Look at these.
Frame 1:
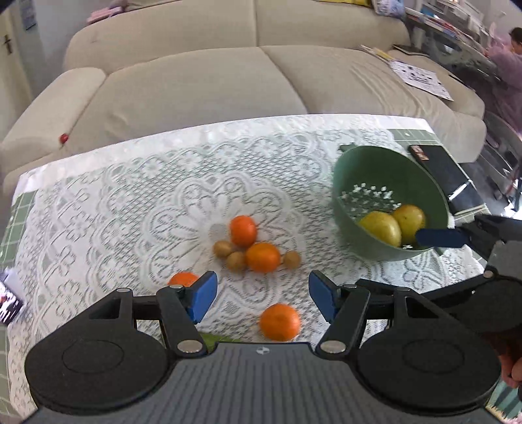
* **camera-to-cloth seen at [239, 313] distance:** 29.0 centimeters
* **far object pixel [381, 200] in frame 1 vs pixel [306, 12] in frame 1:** pixel [306, 12] in frame 1
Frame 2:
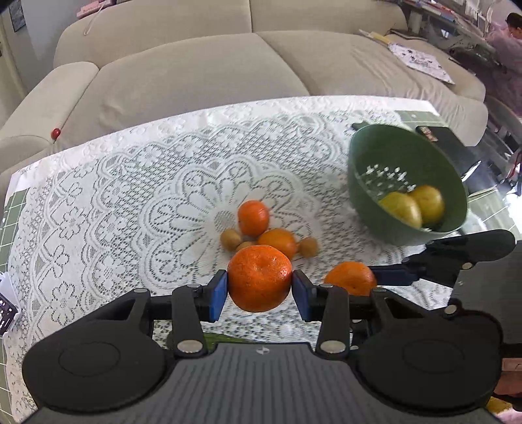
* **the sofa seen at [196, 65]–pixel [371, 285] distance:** 72.2 centimeters
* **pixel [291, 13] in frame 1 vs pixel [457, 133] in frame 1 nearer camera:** pixel [457, 133] in frame 1
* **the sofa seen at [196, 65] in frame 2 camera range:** 60.5 centimeters
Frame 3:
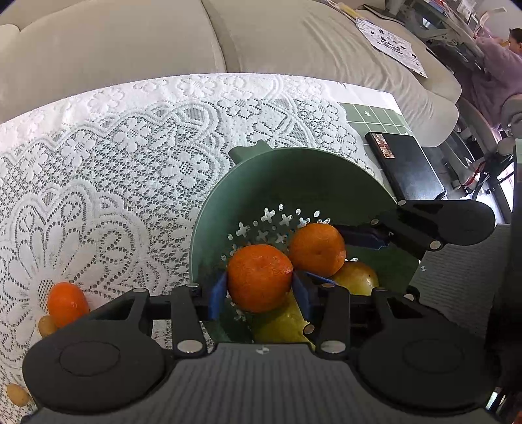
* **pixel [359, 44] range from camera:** 54.4 centimeters
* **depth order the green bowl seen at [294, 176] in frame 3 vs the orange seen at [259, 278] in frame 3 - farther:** the green bowl
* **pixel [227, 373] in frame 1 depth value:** 5.1 centimeters
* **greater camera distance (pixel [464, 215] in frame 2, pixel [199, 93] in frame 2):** pixel [199, 93] in frame 2
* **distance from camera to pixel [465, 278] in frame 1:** 31.2 centimeters
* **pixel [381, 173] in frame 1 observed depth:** 39.1 centimeters
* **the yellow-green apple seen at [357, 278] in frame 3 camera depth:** 19.4 centimeters
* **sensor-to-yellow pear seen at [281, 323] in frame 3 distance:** 16.1 centimeters
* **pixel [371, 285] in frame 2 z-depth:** 17.7 centimeters
